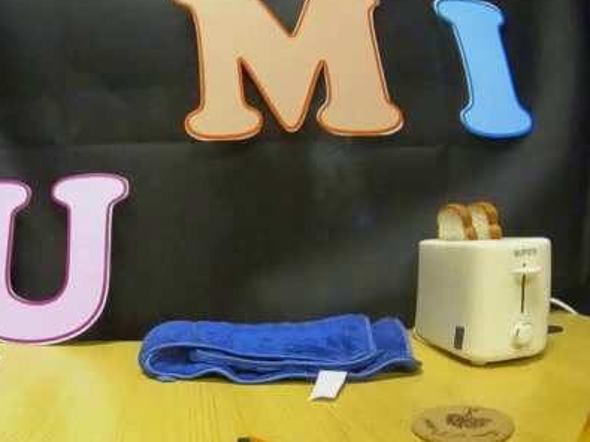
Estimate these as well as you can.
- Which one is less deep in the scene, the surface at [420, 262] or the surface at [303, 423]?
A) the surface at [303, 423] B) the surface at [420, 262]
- A) the surface at [303, 423]
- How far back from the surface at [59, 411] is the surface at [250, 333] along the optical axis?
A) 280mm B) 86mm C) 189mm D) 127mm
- A) 280mm
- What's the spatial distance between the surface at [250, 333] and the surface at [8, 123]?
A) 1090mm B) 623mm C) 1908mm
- B) 623mm
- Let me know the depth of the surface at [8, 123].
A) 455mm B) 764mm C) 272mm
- B) 764mm
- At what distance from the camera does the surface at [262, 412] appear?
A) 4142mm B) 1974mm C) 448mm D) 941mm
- C) 448mm
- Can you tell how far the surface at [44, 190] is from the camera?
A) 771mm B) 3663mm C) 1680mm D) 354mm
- A) 771mm
